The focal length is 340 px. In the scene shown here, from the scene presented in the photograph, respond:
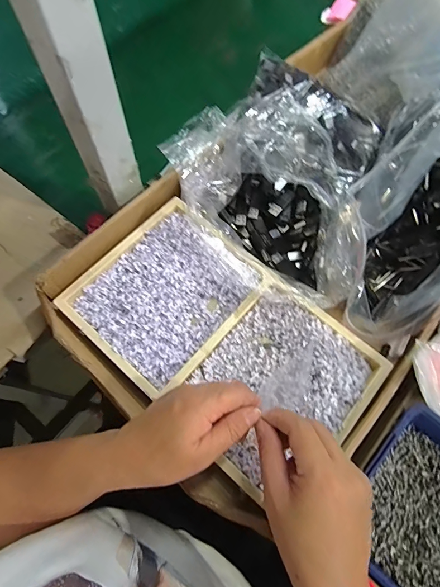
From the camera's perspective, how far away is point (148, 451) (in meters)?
0.243

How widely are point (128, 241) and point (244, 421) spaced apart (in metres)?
0.255

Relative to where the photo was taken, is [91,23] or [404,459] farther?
[404,459]

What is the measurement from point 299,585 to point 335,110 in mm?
483

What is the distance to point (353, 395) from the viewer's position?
1.144 feet

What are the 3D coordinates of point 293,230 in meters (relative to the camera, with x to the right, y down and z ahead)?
(0.094, -0.080, 0.431)

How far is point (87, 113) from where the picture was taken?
0.961ft

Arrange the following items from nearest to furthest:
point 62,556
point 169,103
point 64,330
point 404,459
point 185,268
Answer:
1. point 62,556
2. point 404,459
3. point 64,330
4. point 185,268
5. point 169,103

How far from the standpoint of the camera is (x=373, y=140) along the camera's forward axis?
1.395 ft

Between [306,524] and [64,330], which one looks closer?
[306,524]

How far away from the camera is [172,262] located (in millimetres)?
394

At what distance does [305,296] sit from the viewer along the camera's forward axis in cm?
37.3

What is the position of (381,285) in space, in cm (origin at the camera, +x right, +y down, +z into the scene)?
(19.3, -1.0, 40.6)

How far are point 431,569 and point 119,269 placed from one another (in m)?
0.410

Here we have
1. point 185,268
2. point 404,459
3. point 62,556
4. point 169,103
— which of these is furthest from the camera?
point 169,103

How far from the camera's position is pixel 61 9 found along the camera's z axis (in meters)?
0.224

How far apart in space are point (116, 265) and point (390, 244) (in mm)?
335

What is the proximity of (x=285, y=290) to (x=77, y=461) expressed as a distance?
25.2cm

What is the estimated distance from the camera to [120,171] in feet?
1.203

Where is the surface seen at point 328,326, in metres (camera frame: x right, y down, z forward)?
(0.122, 0.037, 0.381)

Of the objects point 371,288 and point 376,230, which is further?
point 371,288

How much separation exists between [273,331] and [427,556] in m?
0.235

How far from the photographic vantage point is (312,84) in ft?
1.468
